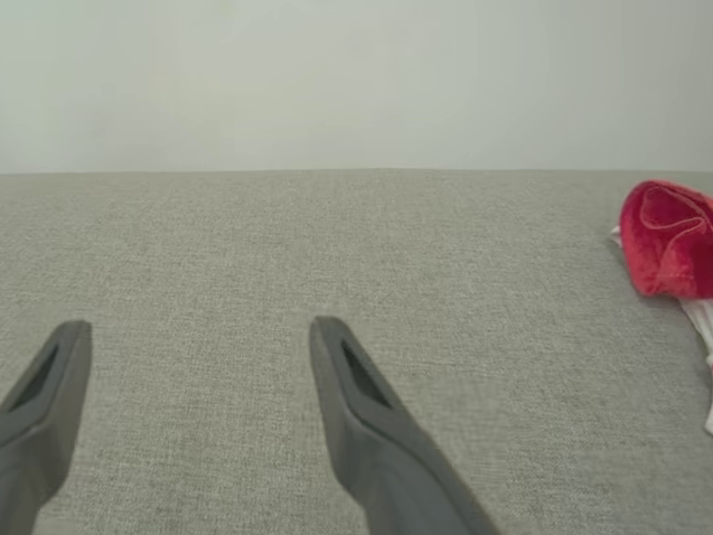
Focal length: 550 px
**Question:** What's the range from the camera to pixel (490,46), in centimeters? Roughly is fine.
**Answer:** Looks like 58 centimeters.

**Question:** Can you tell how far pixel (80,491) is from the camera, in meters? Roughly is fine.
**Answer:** Depth: 0.17 meters.

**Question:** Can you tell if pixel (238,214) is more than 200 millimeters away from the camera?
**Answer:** Yes

